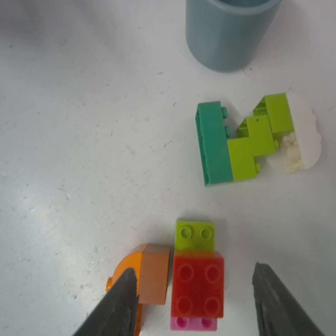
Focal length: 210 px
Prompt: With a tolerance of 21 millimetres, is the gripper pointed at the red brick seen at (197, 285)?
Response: No.

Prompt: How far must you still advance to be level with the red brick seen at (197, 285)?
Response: 2.0 centimetres.

